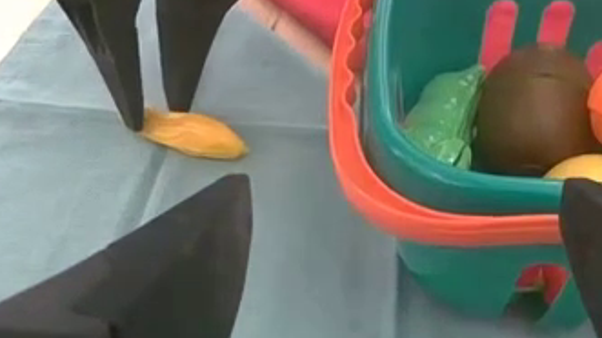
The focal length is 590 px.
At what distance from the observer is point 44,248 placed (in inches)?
10.08

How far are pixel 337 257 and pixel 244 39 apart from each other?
15.9 centimetres

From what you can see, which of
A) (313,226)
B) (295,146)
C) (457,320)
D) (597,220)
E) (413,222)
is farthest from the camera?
(295,146)

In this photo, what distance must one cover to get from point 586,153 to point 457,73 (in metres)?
0.07

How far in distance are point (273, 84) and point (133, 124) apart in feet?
0.25

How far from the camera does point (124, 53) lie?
0.874 feet

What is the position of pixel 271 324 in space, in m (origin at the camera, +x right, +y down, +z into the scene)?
(-0.010, 0.057, 0.227)

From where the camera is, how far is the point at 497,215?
0.470 ft

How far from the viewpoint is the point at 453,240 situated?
0.15 m

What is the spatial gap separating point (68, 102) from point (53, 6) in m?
0.10

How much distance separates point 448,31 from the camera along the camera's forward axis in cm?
26.6

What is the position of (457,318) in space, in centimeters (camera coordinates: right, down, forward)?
(5.9, 5.6, 22.2)

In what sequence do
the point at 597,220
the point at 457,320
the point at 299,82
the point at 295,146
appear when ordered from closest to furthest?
1. the point at 597,220
2. the point at 457,320
3. the point at 295,146
4. the point at 299,82

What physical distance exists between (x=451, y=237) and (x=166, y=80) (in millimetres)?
185

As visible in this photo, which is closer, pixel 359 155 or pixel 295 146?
pixel 359 155

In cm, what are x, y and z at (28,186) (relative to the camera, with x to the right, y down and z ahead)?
(-12.3, 0.7, 28.0)

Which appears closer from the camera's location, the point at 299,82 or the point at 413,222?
the point at 413,222

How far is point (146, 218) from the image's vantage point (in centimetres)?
26.3

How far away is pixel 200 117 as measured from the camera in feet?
0.96

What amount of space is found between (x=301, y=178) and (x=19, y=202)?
0.411ft

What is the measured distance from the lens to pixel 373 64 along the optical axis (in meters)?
0.18

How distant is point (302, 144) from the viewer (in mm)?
289
